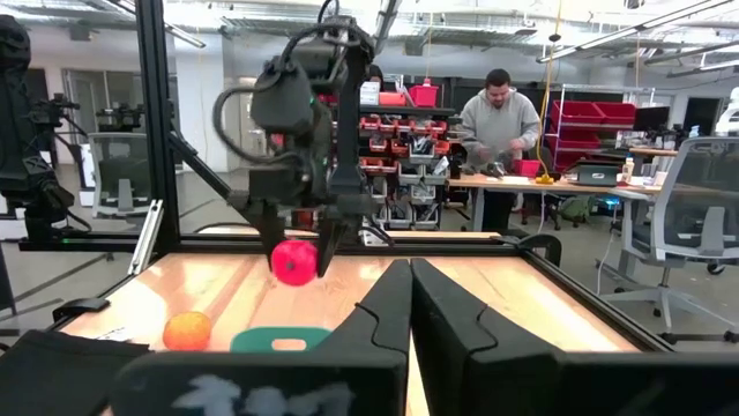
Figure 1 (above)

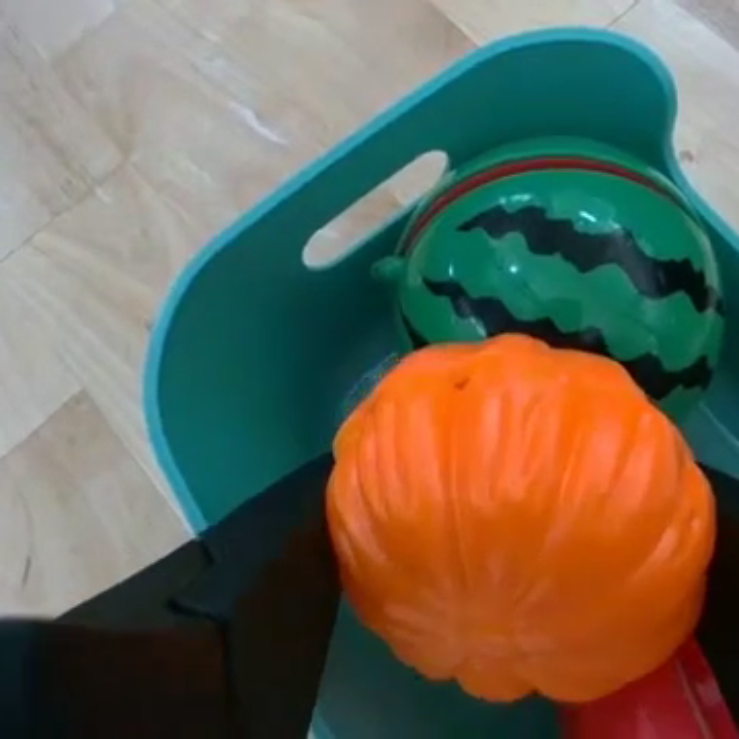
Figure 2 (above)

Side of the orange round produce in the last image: right.
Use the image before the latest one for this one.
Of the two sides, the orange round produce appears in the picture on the left.
